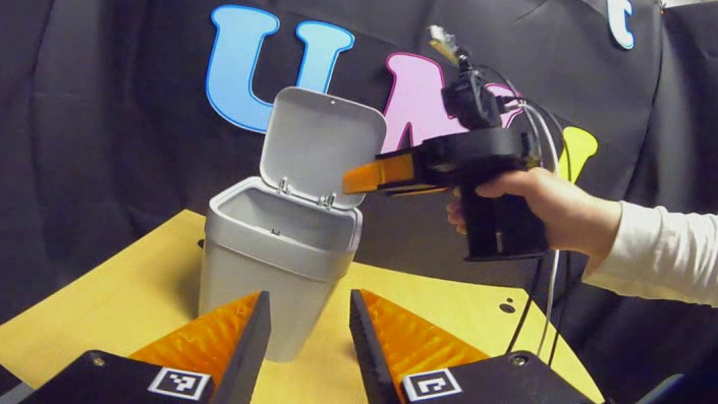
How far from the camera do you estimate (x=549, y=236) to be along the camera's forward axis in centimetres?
25.5

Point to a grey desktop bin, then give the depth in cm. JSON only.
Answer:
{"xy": [277, 260], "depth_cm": 39.2}

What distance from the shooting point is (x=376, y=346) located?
0.111m

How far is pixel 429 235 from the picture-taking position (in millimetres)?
868

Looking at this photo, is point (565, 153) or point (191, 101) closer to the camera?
point (191, 101)

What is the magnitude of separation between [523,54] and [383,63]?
0.369 meters

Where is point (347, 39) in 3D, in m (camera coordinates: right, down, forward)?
(-0.015, -0.395, 0.620)

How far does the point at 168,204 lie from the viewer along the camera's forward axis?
779mm

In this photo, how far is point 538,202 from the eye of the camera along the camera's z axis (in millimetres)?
246

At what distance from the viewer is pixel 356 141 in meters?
0.510

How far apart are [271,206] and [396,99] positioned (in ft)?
1.248

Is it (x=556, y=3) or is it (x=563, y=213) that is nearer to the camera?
(x=563, y=213)

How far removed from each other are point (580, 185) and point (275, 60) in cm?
93.0

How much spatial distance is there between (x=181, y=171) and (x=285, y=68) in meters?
0.397

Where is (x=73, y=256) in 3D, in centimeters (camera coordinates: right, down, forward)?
(-82.3, 24.3, 69.0)

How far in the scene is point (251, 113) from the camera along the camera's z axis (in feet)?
2.199

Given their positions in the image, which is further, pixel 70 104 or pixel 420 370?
pixel 70 104

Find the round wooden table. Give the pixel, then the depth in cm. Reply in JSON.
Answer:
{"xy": [116, 300], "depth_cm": 44.5}

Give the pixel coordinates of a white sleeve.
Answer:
[686,249]

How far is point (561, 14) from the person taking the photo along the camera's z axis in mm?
616
